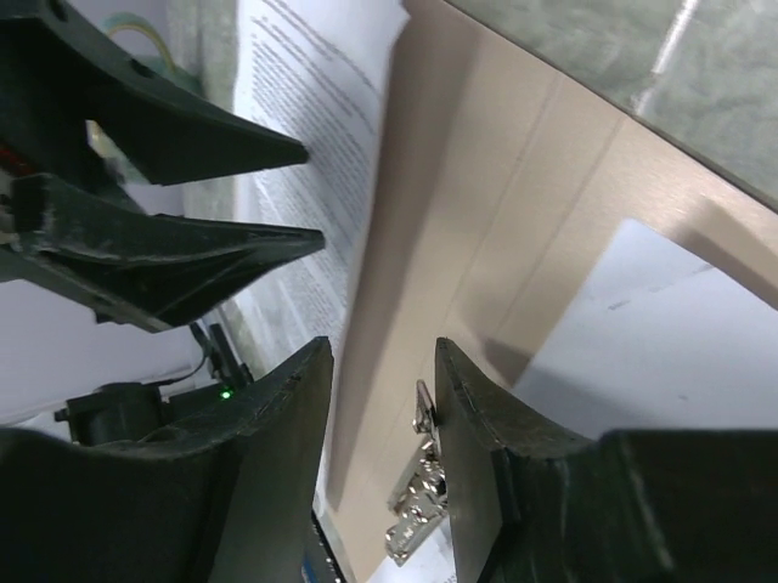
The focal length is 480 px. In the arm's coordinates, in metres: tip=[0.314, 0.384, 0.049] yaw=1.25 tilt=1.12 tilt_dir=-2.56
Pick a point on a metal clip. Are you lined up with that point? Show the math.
Metal clip: pixel (419, 487)
Where the gripper would land, going straight down: (456, 330)
Gap right in the picture ≈ -0.009 m
Gap up in the picture ≈ -0.068 m
Picture right, in the arm's axes = (cos(yaw), sin(yaw)) = (cos(1.25), sin(1.25)) = (0.315, 0.949)
Picture up, in the arm's axes = (-sin(yaw), cos(yaw)) = (-0.949, 0.315)
Move = gap right × picture right + gap up × picture up = -0.009 × (0.315, 0.949) + (-0.068) × (-0.949, 0.315) = (0.062, -0.030) m
Goal = tip + move = (0.314, 0.384) + (0.062, -0.030) = (0.376, 0.354) m
Length of the move = √(0.062² + (-0.030)²) = 0.069 m
Lined up (within 0.02 m)? 0.069 ≥ 0.02, so no
